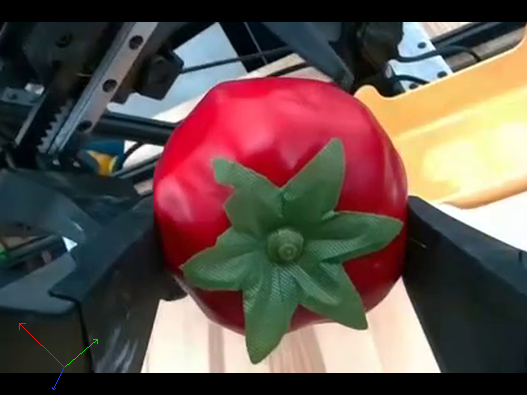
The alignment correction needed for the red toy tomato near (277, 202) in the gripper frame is 0.1 in to the left and 0.6 in up.
